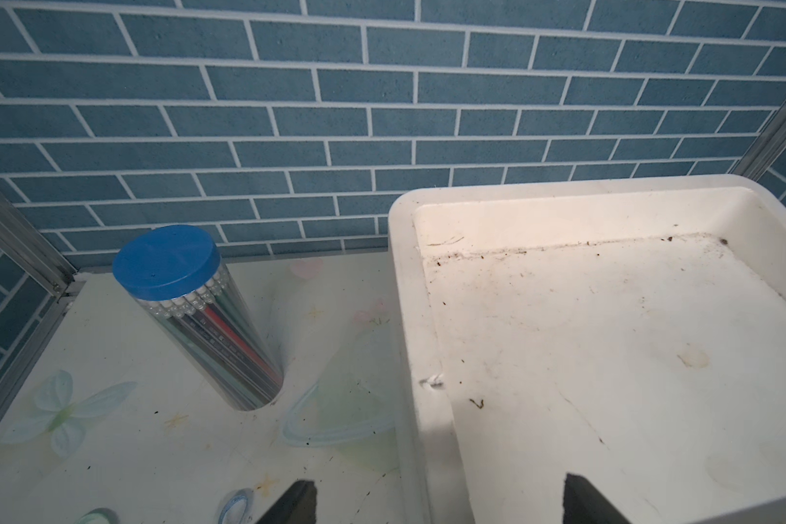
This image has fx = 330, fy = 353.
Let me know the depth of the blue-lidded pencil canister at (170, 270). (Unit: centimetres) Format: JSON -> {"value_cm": 24.6}
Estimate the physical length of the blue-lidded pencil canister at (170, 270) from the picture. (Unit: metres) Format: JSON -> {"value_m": 0.203}
